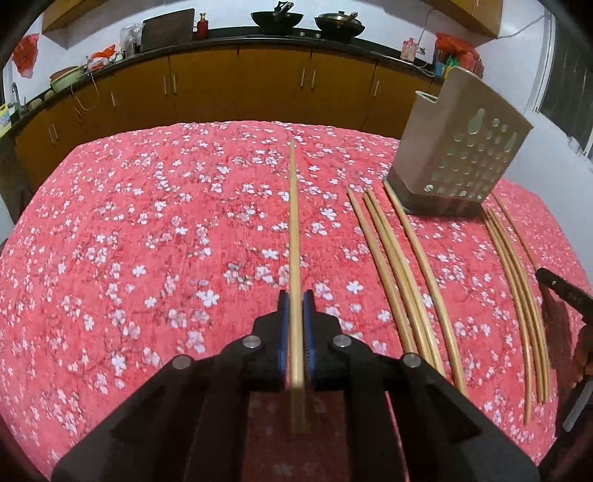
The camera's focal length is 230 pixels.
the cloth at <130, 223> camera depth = 15.2 centimetres.
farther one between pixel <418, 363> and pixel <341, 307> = Pixel <341, 307>.
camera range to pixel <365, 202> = 19.9 centimetres.
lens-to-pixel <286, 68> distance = 94.0 centimetres.
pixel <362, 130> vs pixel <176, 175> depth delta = 108.7 centimetres.
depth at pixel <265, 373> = 6.5 centimetres.
